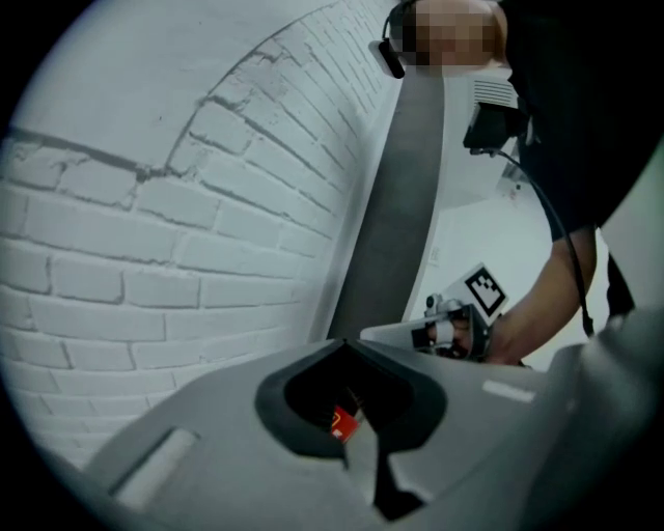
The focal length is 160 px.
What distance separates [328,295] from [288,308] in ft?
0.44

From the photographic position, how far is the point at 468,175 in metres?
1.68

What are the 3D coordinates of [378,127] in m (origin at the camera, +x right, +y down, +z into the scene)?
(0.159, -0.506, 0.458)

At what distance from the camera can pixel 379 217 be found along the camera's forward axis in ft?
1.49

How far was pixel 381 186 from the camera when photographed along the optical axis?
18.43 inches

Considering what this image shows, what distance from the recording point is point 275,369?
6.4cm

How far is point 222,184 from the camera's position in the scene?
0.613 feet

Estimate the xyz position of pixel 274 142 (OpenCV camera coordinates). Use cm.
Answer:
(-10.8, -21.6, 22.7)

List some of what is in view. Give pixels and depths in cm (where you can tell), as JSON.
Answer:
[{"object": "dark pillar", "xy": [399, 207], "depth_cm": 42.6}, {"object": "red box", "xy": [342, 421]}, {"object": "white brick wall", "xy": [155, 207]}]

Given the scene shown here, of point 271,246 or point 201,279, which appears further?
point 271,246

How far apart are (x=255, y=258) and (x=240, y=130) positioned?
0.714 ft

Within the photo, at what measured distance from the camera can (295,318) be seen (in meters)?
0.39

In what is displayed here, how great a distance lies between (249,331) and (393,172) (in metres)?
0.59

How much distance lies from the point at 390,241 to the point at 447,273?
2290 mm

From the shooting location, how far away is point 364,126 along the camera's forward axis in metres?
0.41

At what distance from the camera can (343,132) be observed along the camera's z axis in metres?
0.35

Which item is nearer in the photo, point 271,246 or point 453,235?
point 271,246

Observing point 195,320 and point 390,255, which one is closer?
point 195,320
